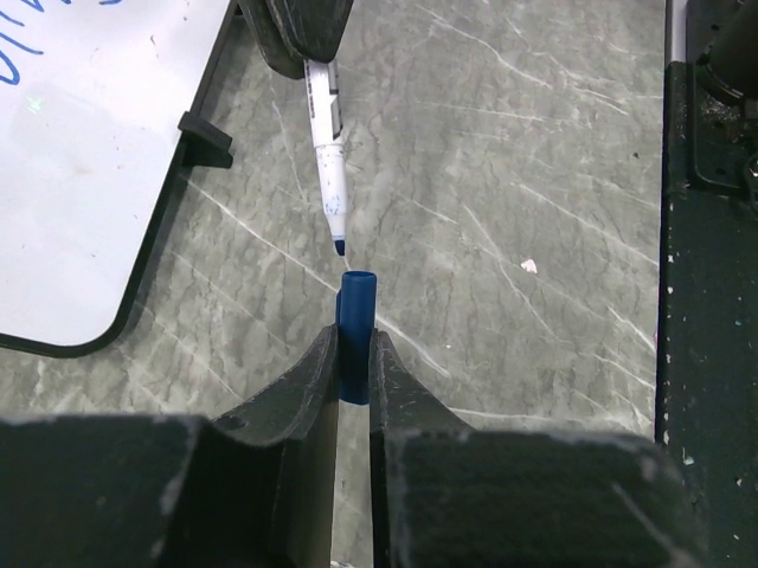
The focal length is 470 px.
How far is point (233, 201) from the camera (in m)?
0.288
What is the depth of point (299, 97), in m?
0.327
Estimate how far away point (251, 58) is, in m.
0.346
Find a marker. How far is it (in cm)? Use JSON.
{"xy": [325, 113], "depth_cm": 13.8}
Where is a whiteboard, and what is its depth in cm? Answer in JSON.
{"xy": [101, 76], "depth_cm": 26.1}
